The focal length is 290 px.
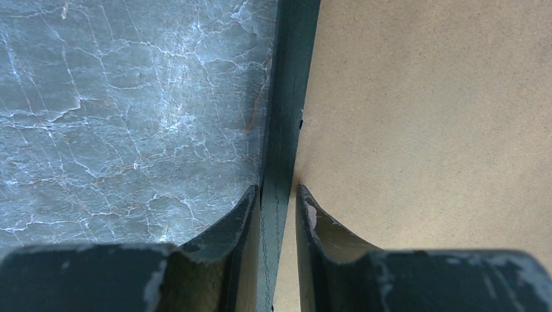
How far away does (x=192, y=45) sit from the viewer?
0.124 meters

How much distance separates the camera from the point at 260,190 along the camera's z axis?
0.154 metres

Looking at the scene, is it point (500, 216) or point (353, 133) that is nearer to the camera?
point (353, 133)

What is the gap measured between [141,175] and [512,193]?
0.213m

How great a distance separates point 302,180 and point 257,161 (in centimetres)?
2.7

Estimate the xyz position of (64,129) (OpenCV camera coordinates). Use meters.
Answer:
(-0.100, -0.013, 0.136)

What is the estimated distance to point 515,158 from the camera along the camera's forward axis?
0.155 m

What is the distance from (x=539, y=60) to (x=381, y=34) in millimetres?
80

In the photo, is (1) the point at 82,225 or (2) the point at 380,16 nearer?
(2) the point at 380,16

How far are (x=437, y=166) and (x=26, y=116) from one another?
20.8 centimetres

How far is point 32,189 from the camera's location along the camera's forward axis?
0.489 ft

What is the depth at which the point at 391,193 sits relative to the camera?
0.534 feet

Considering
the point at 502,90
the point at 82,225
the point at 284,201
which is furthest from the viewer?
the point at 82,225

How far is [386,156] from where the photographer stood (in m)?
0.153

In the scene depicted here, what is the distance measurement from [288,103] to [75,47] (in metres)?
0.094

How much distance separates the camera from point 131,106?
5.26 inches

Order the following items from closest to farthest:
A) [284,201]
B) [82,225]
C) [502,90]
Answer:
1. [284,201]
2. [502,90]
3. [82,225]

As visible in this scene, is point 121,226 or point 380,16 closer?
point 380,16

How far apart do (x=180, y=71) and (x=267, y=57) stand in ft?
0.130

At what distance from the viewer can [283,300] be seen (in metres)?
0.188

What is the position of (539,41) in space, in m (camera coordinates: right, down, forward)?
(0.122, -0.053, 0.128)

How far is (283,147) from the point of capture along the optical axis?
14.3cm

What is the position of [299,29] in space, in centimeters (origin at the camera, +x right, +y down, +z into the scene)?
(1.0, -5.4, 12.1)
